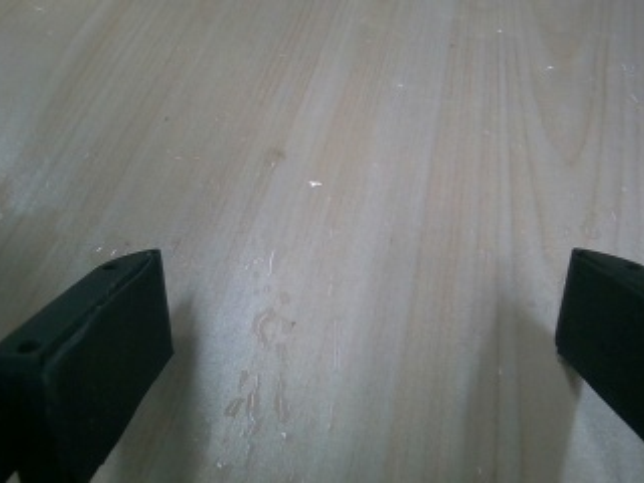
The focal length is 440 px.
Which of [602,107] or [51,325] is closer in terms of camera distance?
[51,325]

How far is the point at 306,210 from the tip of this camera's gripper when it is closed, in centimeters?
2.1

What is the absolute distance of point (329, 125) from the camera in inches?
5.06

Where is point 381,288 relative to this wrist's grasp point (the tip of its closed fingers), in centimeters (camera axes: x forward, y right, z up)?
(-0.8, 0.5, -0.4)

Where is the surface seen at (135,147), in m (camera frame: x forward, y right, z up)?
(0.124, -0.053, 0.027)

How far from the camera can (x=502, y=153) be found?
0.125 meters

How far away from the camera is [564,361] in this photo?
9.8cm

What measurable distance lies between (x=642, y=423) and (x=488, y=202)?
0.207 ft

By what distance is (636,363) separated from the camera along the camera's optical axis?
6.8 cm

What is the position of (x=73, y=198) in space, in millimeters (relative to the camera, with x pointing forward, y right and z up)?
(116, -66, 12)

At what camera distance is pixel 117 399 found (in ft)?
0.227

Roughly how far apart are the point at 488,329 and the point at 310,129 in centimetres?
7.3

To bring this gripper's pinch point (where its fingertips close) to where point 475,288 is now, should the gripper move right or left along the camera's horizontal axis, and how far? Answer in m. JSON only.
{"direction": "right", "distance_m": 0.028}

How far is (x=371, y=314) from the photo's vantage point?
102 mm

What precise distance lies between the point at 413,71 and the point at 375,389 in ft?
0.325

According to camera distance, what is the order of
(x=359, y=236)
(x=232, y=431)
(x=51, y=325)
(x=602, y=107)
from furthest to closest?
(x=602, y=107)
(x=359, y=236)
(x=232, y=431)
(x=51, y=325)

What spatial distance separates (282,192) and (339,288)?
0.031 meters

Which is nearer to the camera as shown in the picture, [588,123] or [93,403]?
[93,403]

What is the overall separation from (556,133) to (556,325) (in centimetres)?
6.1

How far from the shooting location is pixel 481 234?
0.369ft

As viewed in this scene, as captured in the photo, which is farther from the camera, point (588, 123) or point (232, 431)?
point (588, 123)

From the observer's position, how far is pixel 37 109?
0.131 m

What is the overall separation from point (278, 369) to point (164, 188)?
0.191ft

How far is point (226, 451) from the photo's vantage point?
89mm

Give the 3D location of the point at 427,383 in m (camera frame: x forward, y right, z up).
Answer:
(0.095, 0.023, -0.031)

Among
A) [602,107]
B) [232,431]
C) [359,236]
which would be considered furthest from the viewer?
[602,107]

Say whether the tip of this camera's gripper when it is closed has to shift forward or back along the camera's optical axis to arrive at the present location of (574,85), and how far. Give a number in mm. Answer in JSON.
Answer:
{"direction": "forward", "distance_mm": 24}
